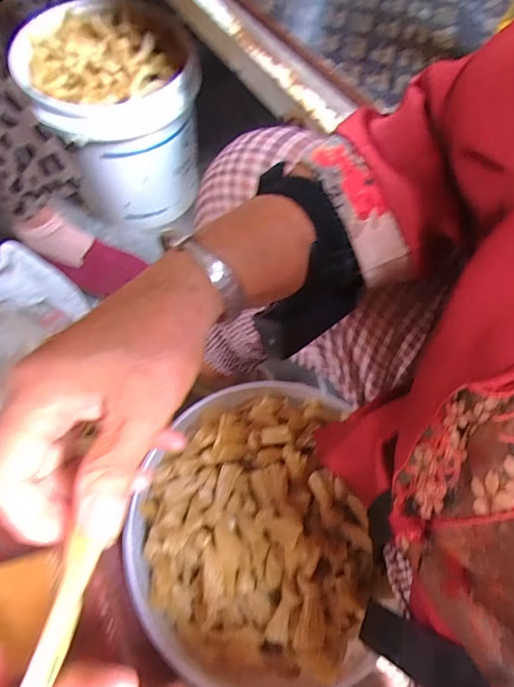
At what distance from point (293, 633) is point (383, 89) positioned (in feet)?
1.690

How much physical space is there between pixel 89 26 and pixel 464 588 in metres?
0.785

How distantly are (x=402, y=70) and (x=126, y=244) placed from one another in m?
0.537

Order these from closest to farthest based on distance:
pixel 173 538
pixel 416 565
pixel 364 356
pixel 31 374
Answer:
pixel 31 374, pixel 416 565, pixel 364 356, pixel 173 538

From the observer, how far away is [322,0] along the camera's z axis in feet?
1.583

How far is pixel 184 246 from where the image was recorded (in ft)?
0.652

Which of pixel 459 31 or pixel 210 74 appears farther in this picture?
pixel 210 74

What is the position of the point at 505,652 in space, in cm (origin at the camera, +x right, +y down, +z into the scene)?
(10.9, 13.5, 18.6)

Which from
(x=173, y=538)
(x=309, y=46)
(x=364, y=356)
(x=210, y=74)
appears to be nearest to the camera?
(x=364, y=356)

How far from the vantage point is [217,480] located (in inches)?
15.68

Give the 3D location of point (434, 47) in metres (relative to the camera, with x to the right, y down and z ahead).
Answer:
(0.195, -0.323, 0.474)

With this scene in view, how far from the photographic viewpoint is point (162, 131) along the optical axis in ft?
2.037

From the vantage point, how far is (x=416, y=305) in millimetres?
319

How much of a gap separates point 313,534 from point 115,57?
0.668m

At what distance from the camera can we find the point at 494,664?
7.24 inches

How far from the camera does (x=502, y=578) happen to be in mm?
204

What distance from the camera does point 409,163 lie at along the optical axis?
22.8 cm

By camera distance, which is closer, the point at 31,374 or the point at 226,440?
the point at 31,374

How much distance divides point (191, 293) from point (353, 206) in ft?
0.335

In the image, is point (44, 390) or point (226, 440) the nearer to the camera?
point (44, 390)

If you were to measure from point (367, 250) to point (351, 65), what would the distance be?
0.320 metres

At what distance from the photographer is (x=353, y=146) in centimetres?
23.3

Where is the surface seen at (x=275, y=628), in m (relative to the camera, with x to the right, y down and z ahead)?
(0.016, 0.236, 0.354)
